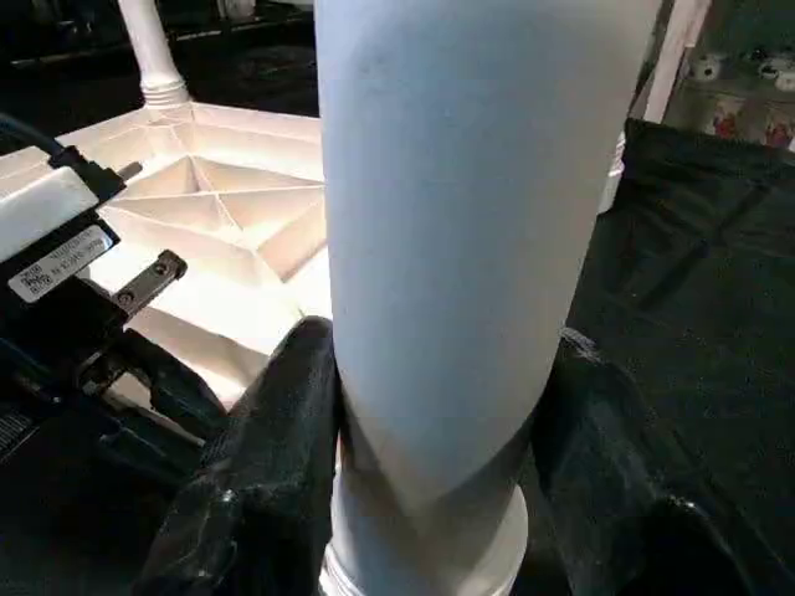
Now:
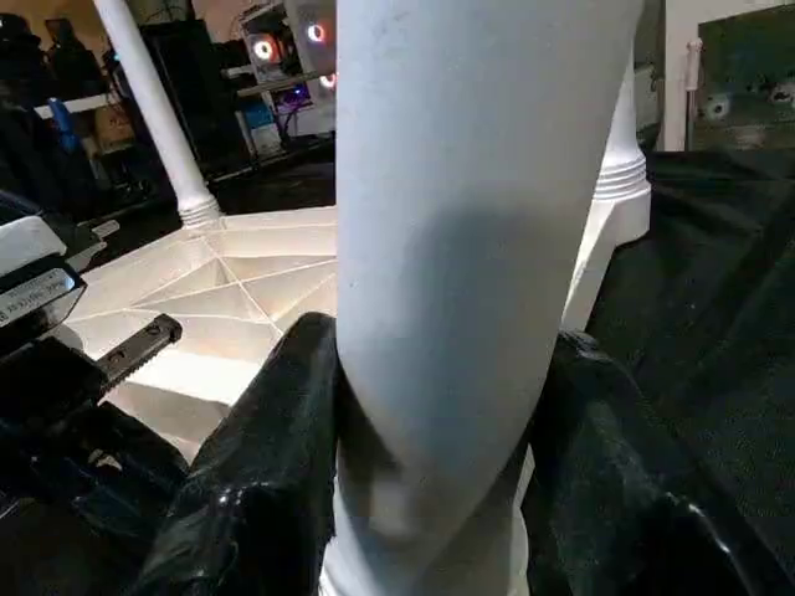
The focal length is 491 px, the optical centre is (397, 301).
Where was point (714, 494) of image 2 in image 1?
on the gripper
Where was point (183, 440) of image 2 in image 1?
hidden
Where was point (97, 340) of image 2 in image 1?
hidden
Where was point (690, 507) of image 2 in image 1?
on the gripper
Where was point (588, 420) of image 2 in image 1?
on the gripper
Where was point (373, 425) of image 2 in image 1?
on the gripper
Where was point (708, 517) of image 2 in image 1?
on the gripper
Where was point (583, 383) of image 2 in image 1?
on the gripper
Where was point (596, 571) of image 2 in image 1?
on the gripper
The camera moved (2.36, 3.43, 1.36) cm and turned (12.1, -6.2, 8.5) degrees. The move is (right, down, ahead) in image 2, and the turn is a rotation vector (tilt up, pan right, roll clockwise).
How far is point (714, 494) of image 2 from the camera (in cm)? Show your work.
In image 1: it moves with the camera, so can't triangulate
Depth ≈ 4.9 cm
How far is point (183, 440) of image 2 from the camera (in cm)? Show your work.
In image 1: hidden, so can't triangulate
Depth ≈ 29.3 cm
